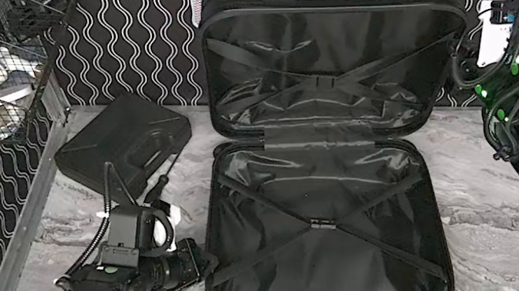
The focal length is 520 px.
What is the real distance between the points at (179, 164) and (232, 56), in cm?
35.7
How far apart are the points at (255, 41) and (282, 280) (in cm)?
42.9
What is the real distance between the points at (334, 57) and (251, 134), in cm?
22.7
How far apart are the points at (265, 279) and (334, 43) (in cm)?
44.0
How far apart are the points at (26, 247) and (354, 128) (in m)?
0.69
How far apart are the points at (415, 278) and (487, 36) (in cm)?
44.0
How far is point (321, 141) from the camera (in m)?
1.04
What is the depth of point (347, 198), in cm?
105.6
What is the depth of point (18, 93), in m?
0.79
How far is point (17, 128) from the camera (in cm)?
80.2
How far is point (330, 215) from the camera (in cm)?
100.9
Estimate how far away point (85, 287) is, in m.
0.61
